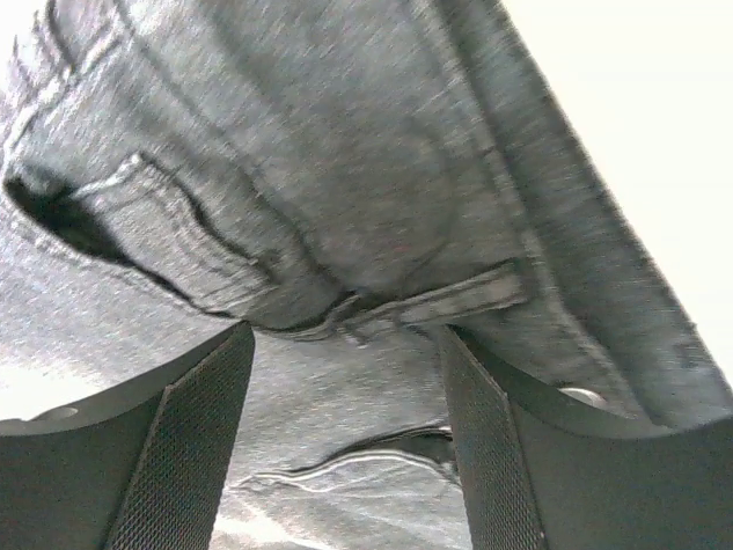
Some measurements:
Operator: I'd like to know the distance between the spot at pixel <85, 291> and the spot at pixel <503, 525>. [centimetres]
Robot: about 15.1 centimetres
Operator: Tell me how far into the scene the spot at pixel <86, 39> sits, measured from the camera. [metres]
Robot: about 0.103 metres
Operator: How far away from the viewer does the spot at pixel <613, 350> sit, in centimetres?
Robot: about 13.2 centimetres
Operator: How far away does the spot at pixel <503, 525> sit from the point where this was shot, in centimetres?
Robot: about 8.5 centimetres
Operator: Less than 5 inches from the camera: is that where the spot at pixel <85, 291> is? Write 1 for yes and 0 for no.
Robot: 0
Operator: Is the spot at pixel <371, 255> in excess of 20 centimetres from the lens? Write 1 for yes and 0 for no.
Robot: 0
